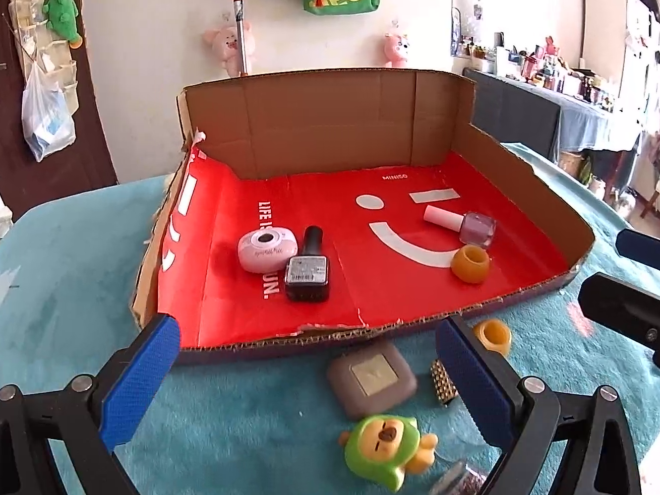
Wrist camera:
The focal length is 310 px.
Since the pink round gadget near x=264, y=251 won't move, the green toy near x=385, y=447 must go to the left in the image to meet it.
toward the green toy near x=385, y=447, the camera-relative depth direction for the dark nail polish bottle near x=307, y=269: closer
versus the green toy near x=385, y=447, the pink round gadget near x=264, y=251 in camera depth: farther
